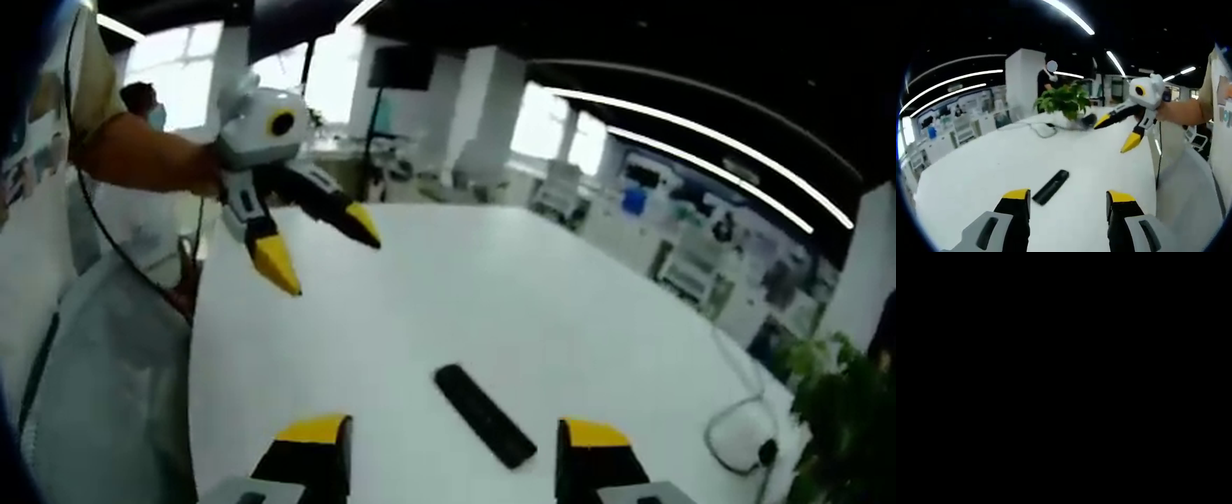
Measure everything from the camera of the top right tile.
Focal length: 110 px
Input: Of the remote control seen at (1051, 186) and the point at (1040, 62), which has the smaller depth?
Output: remote control seen at (1051, 186)
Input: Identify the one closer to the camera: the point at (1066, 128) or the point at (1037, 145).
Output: point at (1037, 145)
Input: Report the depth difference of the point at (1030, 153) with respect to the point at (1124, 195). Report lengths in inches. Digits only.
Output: 16.1
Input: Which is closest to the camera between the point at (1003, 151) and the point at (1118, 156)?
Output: point at (1118, 156)
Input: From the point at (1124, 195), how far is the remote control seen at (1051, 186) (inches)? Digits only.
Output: 10.2
